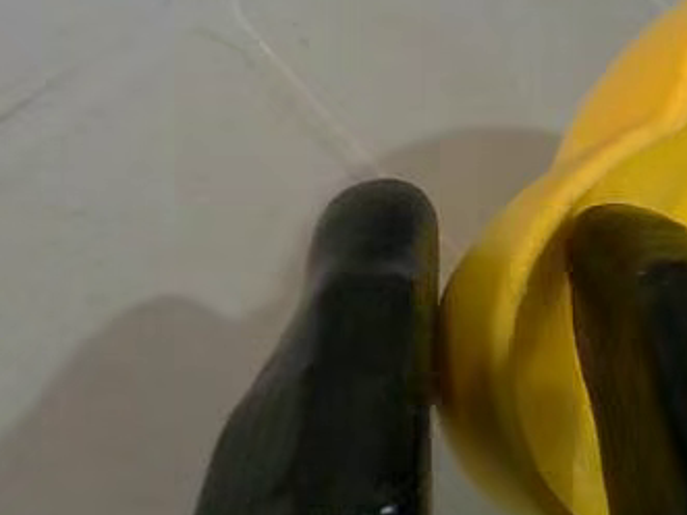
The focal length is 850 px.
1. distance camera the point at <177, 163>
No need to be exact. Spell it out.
One hundred forty-eight millimetres.
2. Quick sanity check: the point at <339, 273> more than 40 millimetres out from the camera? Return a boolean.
True
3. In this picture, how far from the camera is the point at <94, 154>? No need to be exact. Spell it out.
One hundred forty-three millimetres.
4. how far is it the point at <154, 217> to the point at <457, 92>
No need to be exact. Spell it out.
Seventy-one millimetres.
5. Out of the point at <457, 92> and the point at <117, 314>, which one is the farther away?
The point at <457, 92>.
